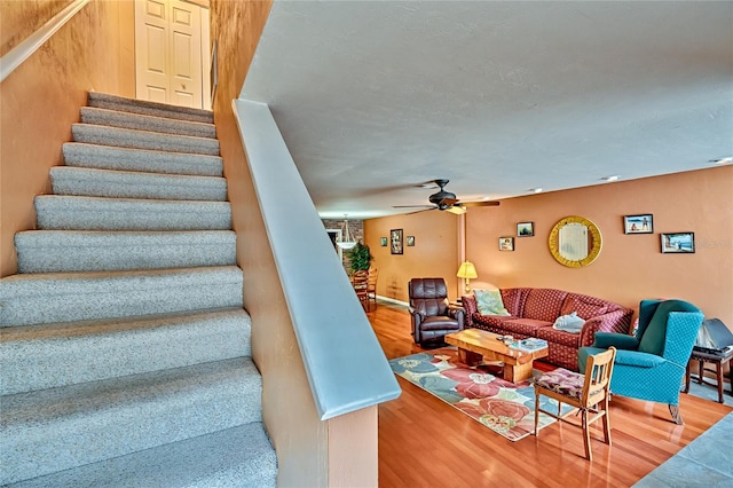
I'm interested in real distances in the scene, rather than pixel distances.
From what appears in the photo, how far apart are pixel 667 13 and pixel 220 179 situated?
2109 mm

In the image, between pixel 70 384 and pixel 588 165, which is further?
pixel 588 165

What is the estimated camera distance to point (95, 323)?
1.21m

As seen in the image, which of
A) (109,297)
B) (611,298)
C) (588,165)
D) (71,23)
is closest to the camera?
(109,297)

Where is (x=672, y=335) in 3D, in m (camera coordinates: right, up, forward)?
(2.70, -0.80, 2.85)

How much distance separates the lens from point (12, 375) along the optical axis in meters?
1.01

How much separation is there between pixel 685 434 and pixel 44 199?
4595mm

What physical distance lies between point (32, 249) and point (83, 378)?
27.1 inches

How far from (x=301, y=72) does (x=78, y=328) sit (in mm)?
1265

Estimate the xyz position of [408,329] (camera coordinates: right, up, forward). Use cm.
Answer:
(79, -162, 616)

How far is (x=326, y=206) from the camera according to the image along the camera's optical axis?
244 inches

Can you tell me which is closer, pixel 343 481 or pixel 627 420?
pixel 343 481

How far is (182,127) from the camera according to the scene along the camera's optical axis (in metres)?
2.49

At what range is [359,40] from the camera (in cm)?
112

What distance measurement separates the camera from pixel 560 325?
169 inches

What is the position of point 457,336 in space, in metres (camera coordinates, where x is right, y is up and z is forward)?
(1.22, -1.23, 4.33)

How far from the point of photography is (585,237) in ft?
15.0

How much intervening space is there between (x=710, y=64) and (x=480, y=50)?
0.98m

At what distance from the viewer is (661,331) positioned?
2998 mm

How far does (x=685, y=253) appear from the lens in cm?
366

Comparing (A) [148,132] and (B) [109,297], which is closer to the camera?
(B) [109,297]

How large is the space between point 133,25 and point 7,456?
4337 mm

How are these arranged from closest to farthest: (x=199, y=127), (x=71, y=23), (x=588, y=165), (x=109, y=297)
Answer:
(x=109, y=297) → (x=71, y=23) → (x=199, y=127) → (x=588, y=165)
